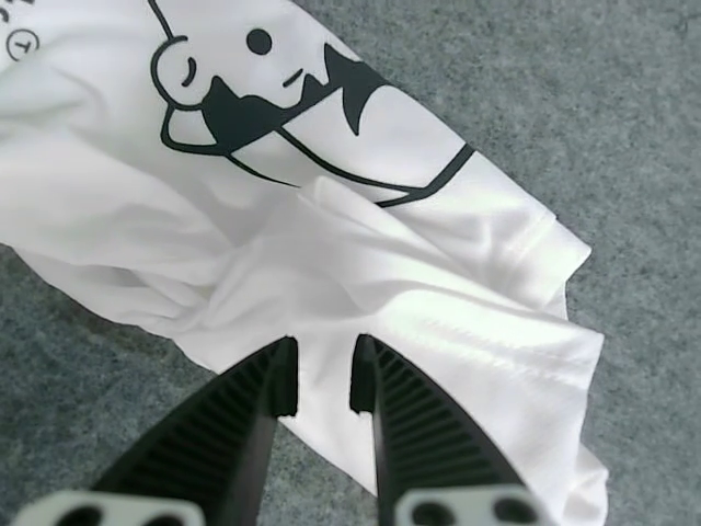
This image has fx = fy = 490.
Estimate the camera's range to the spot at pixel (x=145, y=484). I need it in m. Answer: Looks like 0.079 m.
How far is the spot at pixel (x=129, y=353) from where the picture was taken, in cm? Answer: Approximately 16.6 cm.
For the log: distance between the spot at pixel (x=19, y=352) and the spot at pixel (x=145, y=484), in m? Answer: Somewhere around 0.113 m.
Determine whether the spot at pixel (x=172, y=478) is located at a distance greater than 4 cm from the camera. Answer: yes
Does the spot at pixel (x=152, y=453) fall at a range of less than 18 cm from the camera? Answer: yes
